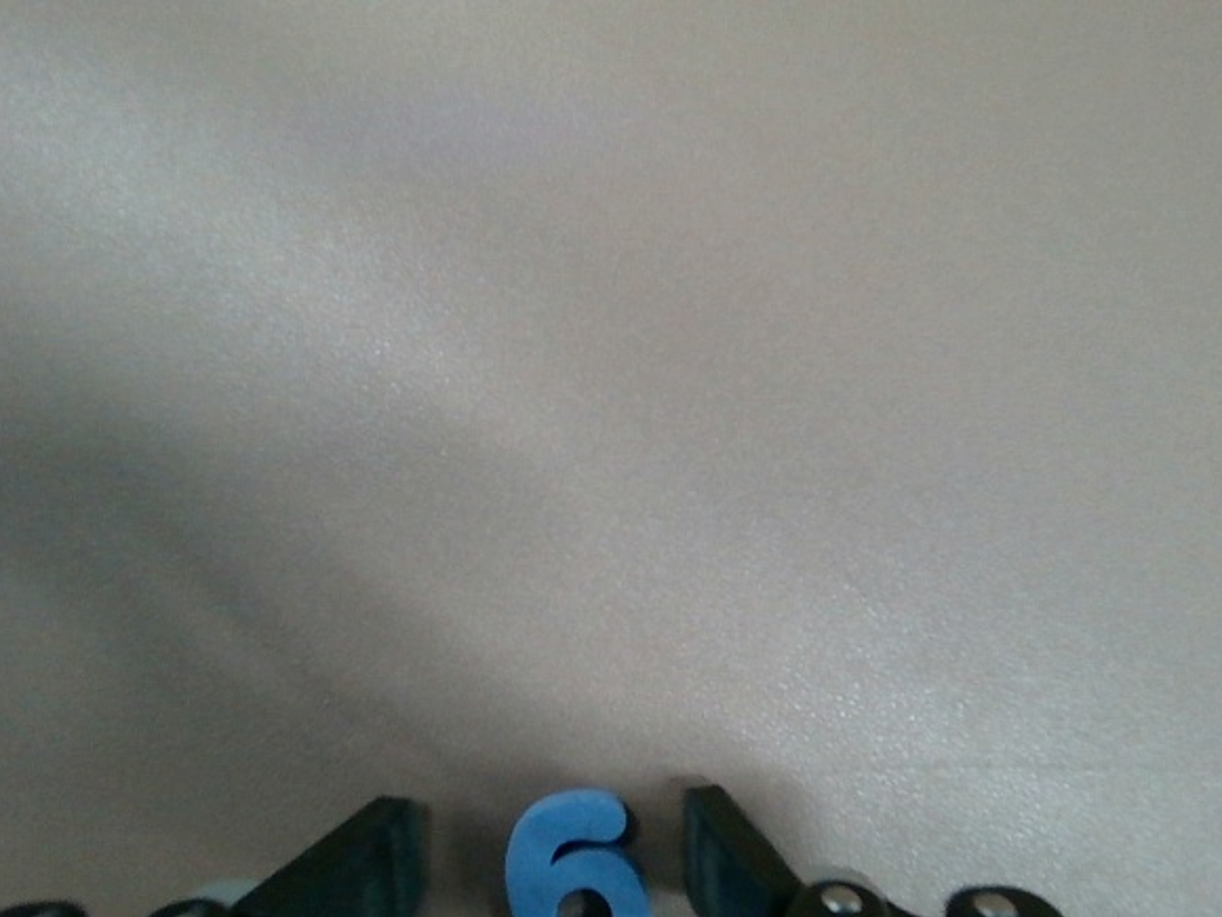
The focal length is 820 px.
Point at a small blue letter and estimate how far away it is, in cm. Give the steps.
Location: (574, 886)
Edge pixels: (512, 908), (639, 878)
Span in pixels = √((639 − 512)² + (908 − 878)²) = 130 px
Actual span ≈ 2.3 cm
Distance = focal length × actual span ÷ span in pixels = 820 × 2.3 ÷ 130 = 14.5 cm
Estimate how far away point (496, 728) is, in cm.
15.2
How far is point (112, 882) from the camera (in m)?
0.15
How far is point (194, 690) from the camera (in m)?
0.15
